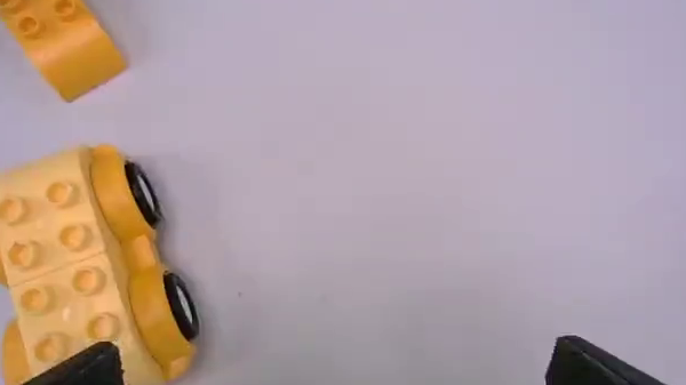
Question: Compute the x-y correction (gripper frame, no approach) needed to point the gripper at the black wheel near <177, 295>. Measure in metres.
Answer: left 0.059 and down 0.030

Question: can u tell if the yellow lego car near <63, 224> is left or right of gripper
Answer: left

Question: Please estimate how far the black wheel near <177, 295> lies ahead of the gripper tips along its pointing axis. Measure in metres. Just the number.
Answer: 0.062

